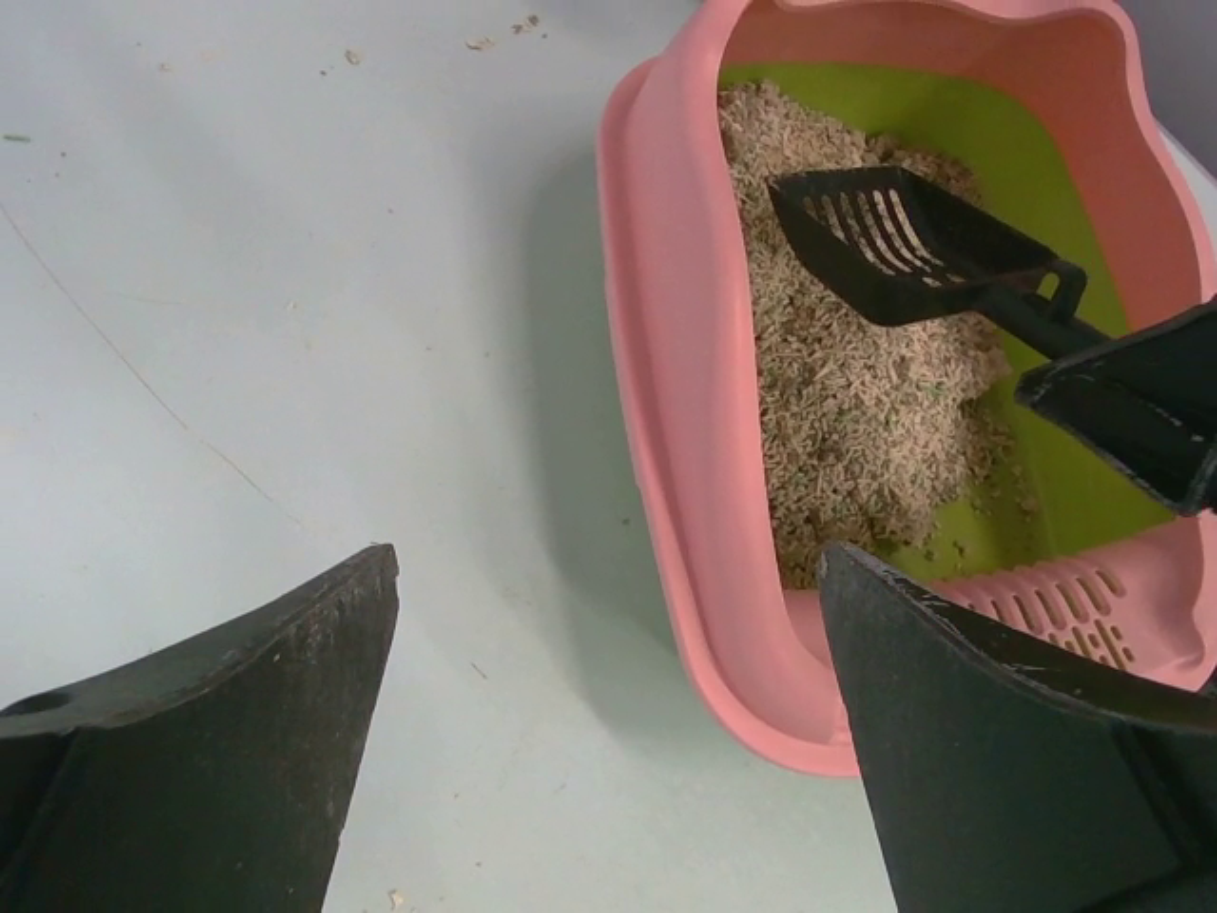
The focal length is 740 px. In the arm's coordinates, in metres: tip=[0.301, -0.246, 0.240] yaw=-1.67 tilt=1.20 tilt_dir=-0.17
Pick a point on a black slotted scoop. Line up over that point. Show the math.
Black slotted scoop: at (906, 252)
Spot straight below the gripper: (525, 642)
Gap right in the image ≈ 0.163 m
Gap up in the image ≈ 0.172 m
Image right, in the arm's axes = (cos(yaw), sin(yaw)) = (cos(-1.67), sin(-1.67)) = (-0.099, -0.995)
Image up, in the arm's axes = (-sin(yaw), cos(yaw)) = (0.995, -0.099)
Move = gap right · image right + gap up · image up = 0.163 · (-0.099, -0.995) + 0.172 · (0.995, -0.099) = (0.155, -0.179) m
Target = tip + move = (0.301, -0.246) + (0.155, -0.179) = (0.456, -0.425) m
Distance to move = √(0.155² + (-0.179)²) = 0.237 m
Lined up before the move (within 0.02 m)? 0.237 ≥ 0.02, so no
